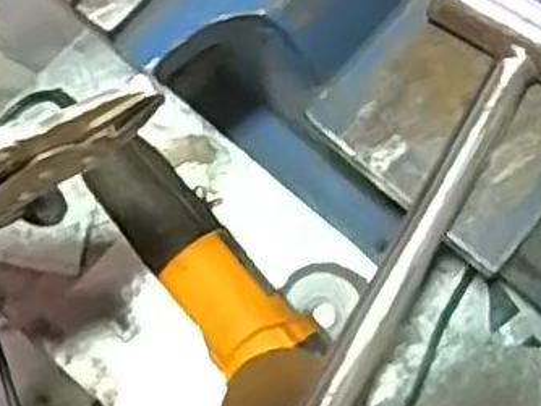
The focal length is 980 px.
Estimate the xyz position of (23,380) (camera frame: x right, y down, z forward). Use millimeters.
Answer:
(-299, 215, 1268)

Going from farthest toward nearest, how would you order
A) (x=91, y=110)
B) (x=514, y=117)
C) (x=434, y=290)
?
(x=434, y=290), (x=514, y=117), (x=91, y=110)

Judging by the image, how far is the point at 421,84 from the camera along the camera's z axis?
0.583 meters

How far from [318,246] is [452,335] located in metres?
0.126

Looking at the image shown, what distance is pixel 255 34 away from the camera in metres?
0.750

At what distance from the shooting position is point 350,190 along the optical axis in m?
0.750

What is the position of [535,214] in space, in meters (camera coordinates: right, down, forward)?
(0.156, 0.007, 0.571)

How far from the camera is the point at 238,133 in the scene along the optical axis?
2.544ft

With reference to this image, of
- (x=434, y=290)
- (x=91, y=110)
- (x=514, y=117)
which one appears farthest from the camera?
(x=434, y=290)

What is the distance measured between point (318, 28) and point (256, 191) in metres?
0.247

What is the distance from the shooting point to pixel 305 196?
0.771m

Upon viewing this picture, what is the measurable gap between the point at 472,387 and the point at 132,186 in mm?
289

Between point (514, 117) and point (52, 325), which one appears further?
point (52, 325)

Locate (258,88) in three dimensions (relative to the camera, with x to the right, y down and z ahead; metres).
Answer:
(-0.009, -0.089, 0.759)

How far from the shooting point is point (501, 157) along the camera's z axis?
1.878 ft

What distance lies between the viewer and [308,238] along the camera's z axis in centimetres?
78.5

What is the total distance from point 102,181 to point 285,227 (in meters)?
0.150

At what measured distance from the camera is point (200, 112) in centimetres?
77.5

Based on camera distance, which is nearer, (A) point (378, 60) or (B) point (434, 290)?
(A) point (378, 60)

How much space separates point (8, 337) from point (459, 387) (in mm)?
713

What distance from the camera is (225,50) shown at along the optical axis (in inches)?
29.72

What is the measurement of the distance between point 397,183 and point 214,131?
0.231 m

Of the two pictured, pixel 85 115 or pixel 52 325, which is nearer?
pixel 85 115
